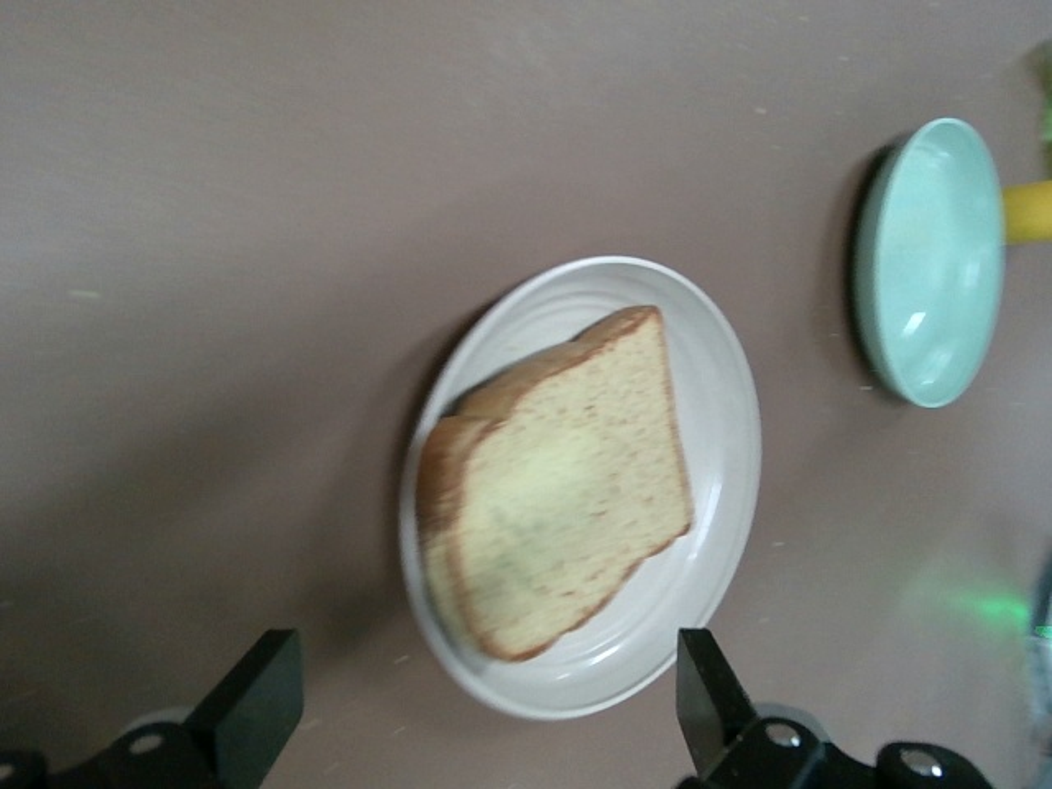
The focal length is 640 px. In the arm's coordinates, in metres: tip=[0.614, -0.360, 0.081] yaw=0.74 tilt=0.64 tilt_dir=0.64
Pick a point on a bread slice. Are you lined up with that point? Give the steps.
Bread slice: pixel (553, 484)
Where the gripper would land if it went straight down: (354, 539)
Offset right in the picture: about 0.071 m
Offset up in the picture: about 0.015 m
Picture right, in the arm's axes = (cos(yaw), sin(yaw)) = (cos(0.74), sin(0.74)) = (0.738, 0.674)
Picture up, in the arm's axes = (-sin(yaw), cos(yaw)) = (-0.674, 0.738)
Move = offset right * picture right + offset up * picture up = 0.071 * (0.738, 0.674) + 0.015 * (-0.674, 0.738) = (0.042, 0.059) m
Target = tip + move = (0.614, -0.360) + (0.042, 0.059) = (0.656, -0.301) m
Length of the move = sqrt(0.042^2 + 0.059^2) = 0.072 m
Lined up (within 0.02 m)? 0.072 >= 0.02, so no
